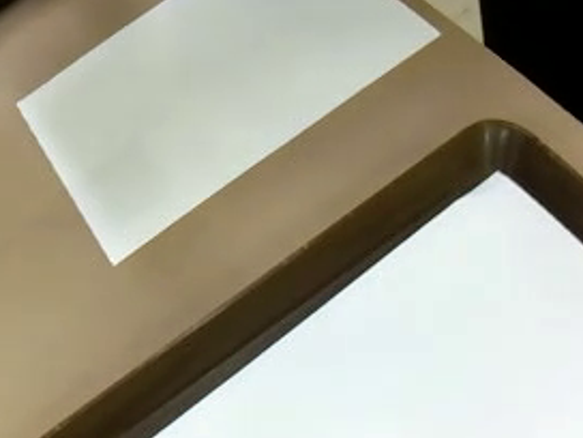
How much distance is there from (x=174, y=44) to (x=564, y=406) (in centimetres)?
41.9

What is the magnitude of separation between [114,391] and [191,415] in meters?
0.05

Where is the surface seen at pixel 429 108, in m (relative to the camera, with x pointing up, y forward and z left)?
(0.077, 0.532, -0.097)

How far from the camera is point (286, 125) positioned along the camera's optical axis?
0.56 metres

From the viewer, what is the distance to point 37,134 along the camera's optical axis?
2.032 ft

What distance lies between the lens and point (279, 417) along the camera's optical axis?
0.44 metres

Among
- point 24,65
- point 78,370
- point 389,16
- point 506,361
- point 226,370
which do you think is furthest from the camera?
point 24,65

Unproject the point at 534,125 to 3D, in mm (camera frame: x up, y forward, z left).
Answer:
(64, 503, -164)

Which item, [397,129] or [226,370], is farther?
[397,129]

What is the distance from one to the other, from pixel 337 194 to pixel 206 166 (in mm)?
102

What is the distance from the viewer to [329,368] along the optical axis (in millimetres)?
447

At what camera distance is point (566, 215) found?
0.45 m

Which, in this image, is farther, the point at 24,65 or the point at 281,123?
the point at 24,65

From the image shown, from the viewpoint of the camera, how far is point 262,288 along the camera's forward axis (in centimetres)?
46.4

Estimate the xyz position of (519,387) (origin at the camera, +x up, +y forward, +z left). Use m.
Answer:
(-0.093, 0.412, -0.128)

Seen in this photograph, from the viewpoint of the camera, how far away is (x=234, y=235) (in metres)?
0.52

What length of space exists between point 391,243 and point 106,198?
0.722 feet

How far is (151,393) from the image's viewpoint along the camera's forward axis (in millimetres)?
456

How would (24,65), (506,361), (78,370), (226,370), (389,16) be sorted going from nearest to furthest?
(506,361)
(226,370)
(78,370)
(389,16)
(24,65)

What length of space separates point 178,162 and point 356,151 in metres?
0.13

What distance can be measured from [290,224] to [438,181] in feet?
0.34

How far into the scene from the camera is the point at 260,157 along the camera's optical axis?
54.7cm

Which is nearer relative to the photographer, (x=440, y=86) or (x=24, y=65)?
(x=440, y=86)
